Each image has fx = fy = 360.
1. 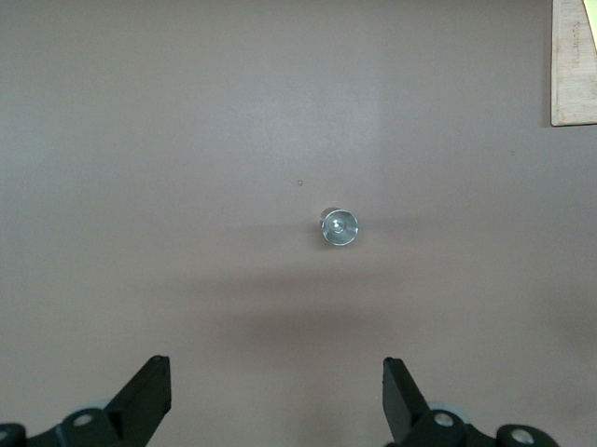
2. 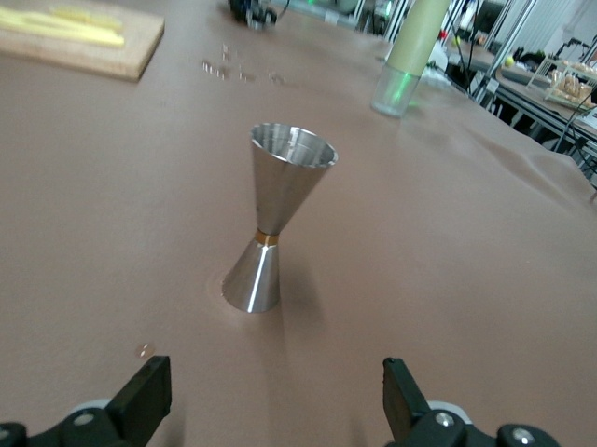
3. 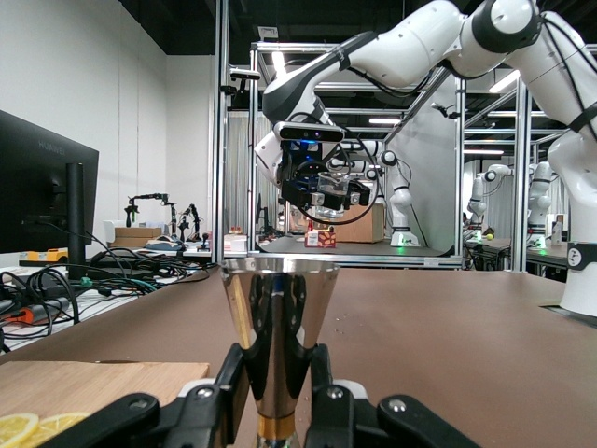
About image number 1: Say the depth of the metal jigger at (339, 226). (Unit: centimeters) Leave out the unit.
50.0
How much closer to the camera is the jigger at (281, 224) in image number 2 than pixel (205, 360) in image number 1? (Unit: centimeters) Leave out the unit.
40.9
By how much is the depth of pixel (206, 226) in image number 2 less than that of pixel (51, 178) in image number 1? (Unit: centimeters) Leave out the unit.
29.5
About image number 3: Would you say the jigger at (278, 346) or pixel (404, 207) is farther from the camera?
pixel (404, 207)
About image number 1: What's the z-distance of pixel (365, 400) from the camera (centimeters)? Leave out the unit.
63.2
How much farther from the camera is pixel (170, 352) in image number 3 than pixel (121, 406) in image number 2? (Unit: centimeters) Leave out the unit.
38.6
